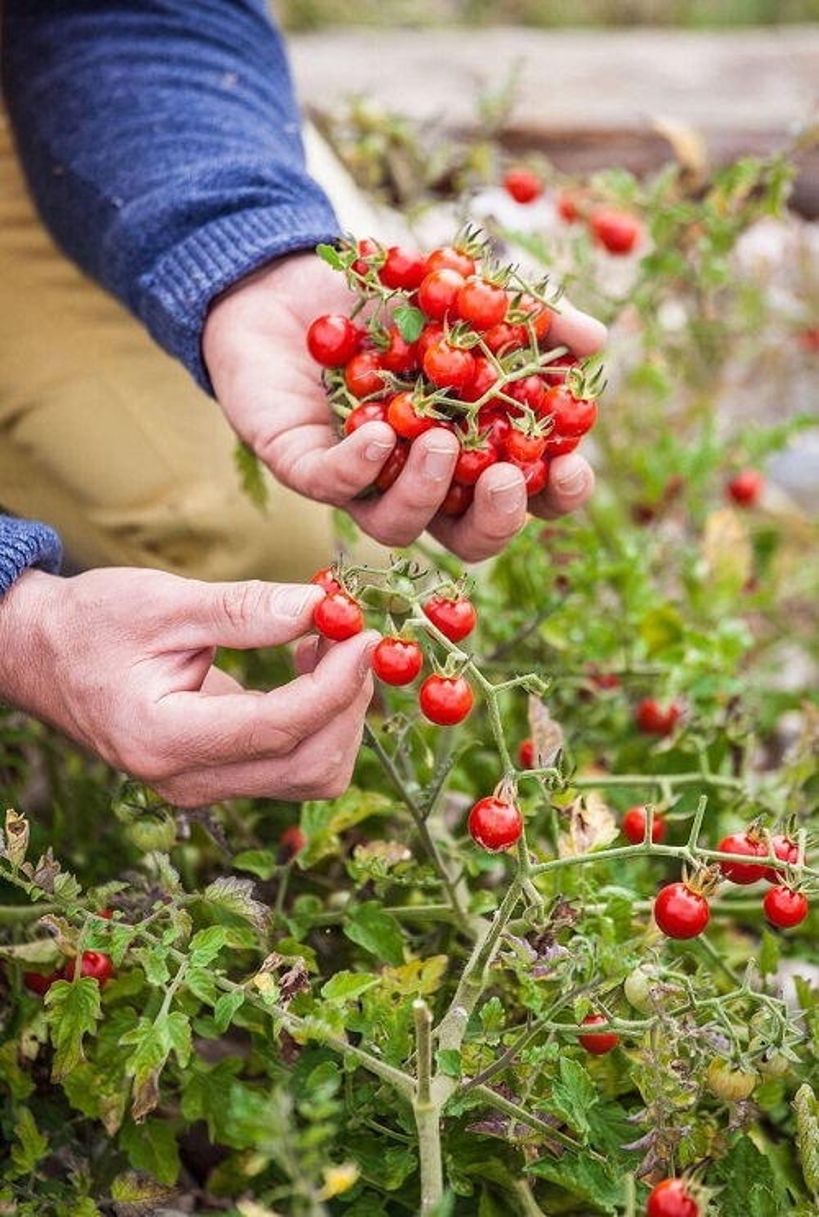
distance camera the ribbed sweater cuff at (221, 271)
(in mm) 849 mm
the surface at (76, 4) further from lens than the handful of cherry tomatoes yes
Is the green leaf at (71, 1021) in excess of 500 mm from the lens? yes
From where this photo was taken, how far away is the surface at (606, 721)? (in mm) 986 mm
For this image, determine the depth of the surface at (195, 315). (in mm) 850 mm
Is the surface at (184, 284) more than 2000 mm from where the picture was taken? no
Please estimate how far the handful of cherry tomatoes at (451, 361) lies from the ribbed sweater cuff at (221, 271). (in mm) 174 mm
